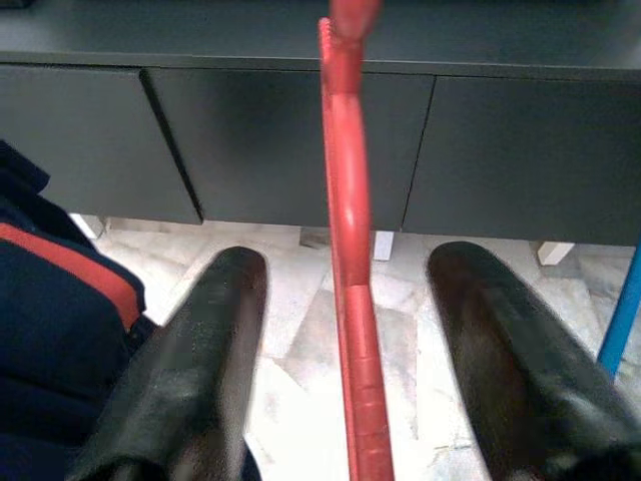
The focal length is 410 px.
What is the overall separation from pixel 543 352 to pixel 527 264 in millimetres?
991

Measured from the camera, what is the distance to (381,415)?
0.277 ft

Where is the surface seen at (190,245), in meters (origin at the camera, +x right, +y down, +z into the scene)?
(-0.333, 0.012, 1.008)

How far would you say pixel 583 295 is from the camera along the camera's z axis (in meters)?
0.905

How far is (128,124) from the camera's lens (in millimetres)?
606

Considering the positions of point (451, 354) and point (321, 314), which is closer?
point (451, 354)

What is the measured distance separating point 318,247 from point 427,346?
1.094 ft

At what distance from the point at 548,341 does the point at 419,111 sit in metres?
0.516

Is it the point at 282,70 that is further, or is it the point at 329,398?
the point at 329,398

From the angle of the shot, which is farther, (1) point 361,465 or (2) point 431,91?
(2) point 431,91

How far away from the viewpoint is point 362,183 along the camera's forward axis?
92 mm

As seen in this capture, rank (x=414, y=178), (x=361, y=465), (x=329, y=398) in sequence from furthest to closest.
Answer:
1. (x=329, y=398)
2. (x=414, y=178)
3. (x=361, y=465)

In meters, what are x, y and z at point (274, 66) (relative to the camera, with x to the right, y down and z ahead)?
(-0.063, -0.213, 0.503)

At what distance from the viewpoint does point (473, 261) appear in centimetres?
8.9

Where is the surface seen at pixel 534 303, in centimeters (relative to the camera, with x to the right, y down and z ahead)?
(3.6, 1.1, 7.0)

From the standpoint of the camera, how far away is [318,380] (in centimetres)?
82.4

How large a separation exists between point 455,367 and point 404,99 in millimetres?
486

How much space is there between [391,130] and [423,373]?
1.651 ft

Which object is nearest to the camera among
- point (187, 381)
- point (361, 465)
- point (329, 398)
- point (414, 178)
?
point (187, 381)

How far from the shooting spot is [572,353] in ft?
0.198

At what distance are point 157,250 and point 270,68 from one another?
2.137ft

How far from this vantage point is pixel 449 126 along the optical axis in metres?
0.553

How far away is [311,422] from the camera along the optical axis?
2.566ft
